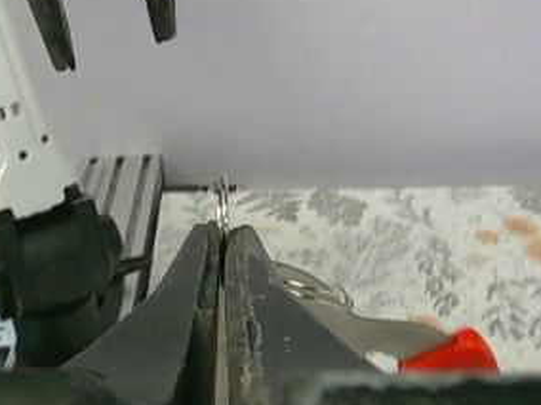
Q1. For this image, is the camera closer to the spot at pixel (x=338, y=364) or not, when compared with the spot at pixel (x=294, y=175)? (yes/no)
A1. Yes

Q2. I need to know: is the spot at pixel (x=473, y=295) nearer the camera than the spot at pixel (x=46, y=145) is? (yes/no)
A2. No

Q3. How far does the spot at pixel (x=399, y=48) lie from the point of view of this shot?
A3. The depth is 76.8 centimetres.

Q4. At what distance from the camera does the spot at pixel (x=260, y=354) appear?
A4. The spot at pixel (x=260, y=354) sits about 8.3 centimetres away.

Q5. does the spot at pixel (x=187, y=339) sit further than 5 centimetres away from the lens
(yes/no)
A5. Yes

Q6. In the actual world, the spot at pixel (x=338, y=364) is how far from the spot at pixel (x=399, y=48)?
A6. Around 72.0 centimetres, point to point.

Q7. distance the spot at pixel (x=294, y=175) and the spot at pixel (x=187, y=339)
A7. Estimated: 76.6 centimetres.

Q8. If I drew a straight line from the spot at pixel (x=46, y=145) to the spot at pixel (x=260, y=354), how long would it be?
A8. Roughly 42.6 centimetres in a straight line.

